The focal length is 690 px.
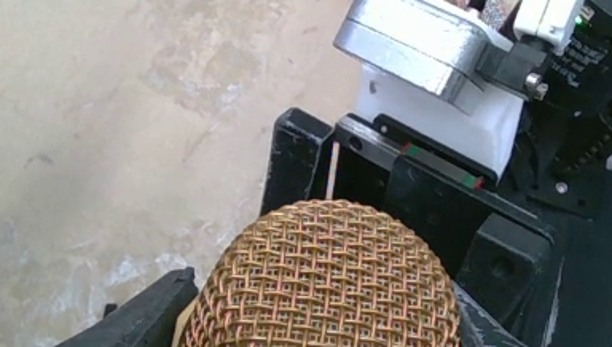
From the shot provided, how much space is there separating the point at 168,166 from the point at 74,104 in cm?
9.1

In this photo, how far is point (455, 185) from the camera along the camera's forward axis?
22.6 centimetres

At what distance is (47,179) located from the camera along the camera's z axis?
1.704 ft

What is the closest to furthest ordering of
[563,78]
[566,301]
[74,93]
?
[563,78], [566,301], [74,93]

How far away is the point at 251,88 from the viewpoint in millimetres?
568

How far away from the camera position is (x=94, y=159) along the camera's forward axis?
52.9cm

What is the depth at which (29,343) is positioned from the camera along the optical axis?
46.9cm

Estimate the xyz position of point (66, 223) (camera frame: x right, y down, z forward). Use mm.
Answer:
(-172, 36, 507)

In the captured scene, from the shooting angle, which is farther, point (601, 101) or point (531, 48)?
point (601, 101)

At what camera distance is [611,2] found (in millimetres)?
239

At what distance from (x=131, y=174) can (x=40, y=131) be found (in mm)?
78

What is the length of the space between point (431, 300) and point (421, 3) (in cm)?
11.2

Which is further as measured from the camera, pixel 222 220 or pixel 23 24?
pixel 23 24

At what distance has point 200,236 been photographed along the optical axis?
51.2 centimetres

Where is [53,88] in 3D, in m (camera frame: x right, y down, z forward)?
(-0.197, -0.067, 0.551)

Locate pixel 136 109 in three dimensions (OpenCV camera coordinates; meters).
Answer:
(-0.133, -0.051, 0.550)

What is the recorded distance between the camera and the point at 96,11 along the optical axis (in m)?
0.585

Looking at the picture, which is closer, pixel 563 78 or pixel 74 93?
pixel 563 78

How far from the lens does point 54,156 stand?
1.730 ft

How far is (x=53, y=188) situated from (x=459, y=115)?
0.381 metres

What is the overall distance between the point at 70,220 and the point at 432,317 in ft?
1.462

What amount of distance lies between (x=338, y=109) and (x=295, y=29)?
85 millimetres

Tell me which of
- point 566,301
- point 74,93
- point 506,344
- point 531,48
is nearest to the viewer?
point 506,344
